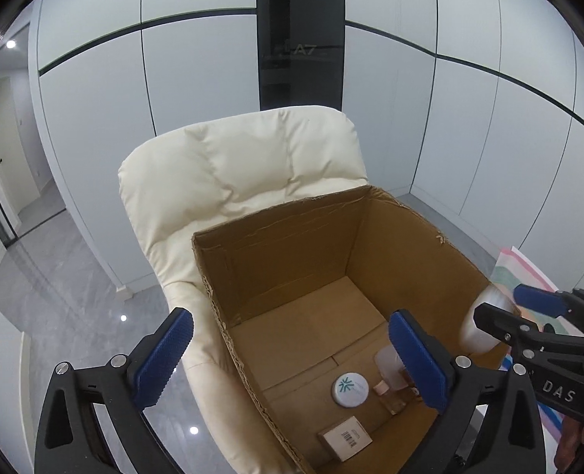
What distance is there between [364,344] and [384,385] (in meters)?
0.088

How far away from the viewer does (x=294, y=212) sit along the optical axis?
12.38 inches

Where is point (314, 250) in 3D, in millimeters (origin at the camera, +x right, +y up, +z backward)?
(37, -22, -388)

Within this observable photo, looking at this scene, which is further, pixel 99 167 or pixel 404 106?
pixel 404 106

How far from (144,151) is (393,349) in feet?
1.748

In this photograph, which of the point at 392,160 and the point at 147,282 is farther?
the point at 392,160

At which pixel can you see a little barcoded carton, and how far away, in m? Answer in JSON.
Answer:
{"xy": [344, 441], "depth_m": 0.215}

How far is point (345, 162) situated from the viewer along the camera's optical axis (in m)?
0.493

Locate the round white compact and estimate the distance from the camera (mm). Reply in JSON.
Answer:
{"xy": [349, 390], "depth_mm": 295}

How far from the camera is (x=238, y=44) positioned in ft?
1.872

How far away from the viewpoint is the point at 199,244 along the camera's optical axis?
0.255 meters

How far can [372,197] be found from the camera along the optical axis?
35.3 centimetres

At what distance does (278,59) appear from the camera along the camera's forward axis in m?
0.666

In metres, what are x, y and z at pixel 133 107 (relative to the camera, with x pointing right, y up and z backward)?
(-0.492, 0.407, -0.531)

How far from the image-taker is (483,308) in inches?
4.65

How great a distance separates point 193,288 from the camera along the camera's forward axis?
1.145 ft

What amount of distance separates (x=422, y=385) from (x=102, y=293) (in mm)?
1370

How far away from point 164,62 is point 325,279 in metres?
0.772
